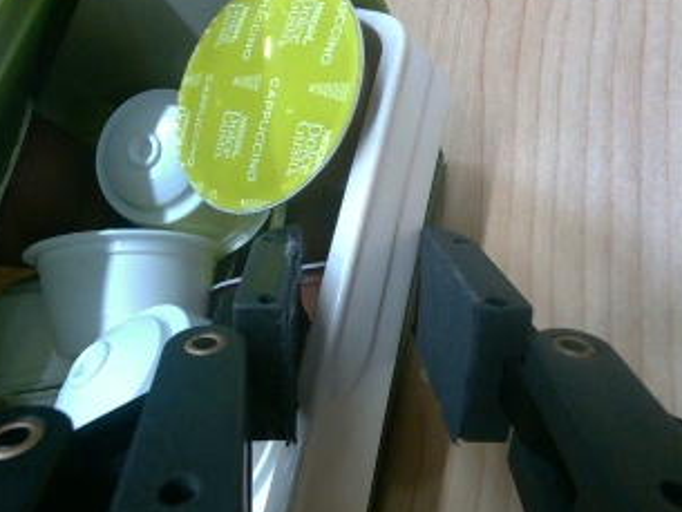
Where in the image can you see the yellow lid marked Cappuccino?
(273, 90)

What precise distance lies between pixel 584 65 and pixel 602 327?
7.9 cm

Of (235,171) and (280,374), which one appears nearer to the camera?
(280,374)

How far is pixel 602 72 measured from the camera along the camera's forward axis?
13.9 cm

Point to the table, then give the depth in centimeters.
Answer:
(622, 153), 12.6 centimeters

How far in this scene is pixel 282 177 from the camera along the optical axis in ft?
0.299

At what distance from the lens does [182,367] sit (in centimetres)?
6.5

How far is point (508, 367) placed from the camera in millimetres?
74

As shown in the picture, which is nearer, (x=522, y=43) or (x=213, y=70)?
(x=213, y=70)

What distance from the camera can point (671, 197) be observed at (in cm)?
11.3

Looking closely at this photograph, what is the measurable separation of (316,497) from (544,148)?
0.114 m

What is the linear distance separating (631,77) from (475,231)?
2.25 inches

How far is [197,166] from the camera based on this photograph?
0.330ft

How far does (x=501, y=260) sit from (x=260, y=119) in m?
0.082

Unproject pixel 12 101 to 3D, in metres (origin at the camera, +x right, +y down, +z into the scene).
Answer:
(-0.072, -0.034, 0.101)

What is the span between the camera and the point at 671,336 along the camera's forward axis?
103 mm

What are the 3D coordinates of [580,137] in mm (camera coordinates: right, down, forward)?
(66, -33, 136)

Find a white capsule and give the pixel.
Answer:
(121, 280)

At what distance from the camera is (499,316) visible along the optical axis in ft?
0.239

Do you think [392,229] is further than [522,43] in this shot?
No
